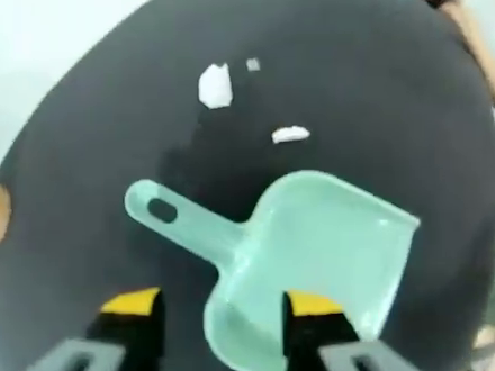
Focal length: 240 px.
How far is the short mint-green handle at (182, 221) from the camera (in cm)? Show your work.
Real span ≈ 2.8 cm
Edges: (171, 239), (194, 203)
Span in the image = √((194 - 171)² + (239 - 203)²) = 43 px
Depth = focal length × real span / span in the image = 240 × 2.8 / 43 = 15.6 cm
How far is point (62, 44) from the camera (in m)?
0.302
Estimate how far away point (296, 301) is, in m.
0.092
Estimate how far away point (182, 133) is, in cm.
21.4
